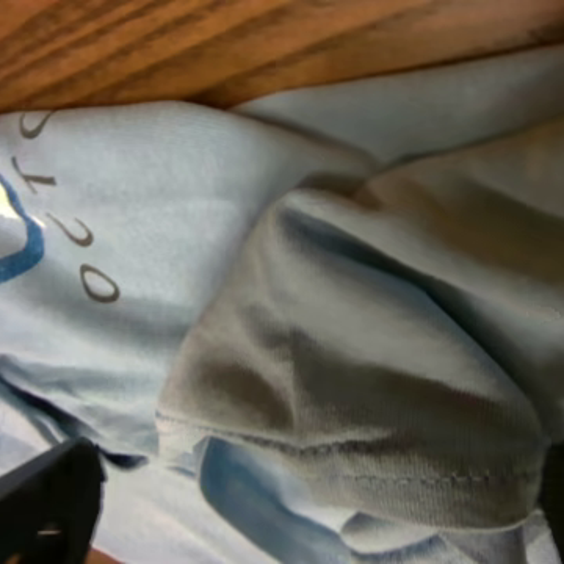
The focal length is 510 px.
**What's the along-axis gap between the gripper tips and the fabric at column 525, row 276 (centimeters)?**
1.7

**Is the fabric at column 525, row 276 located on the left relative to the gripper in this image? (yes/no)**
no

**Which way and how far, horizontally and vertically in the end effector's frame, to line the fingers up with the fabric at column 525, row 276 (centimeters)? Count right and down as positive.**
[3.9, -3.1]

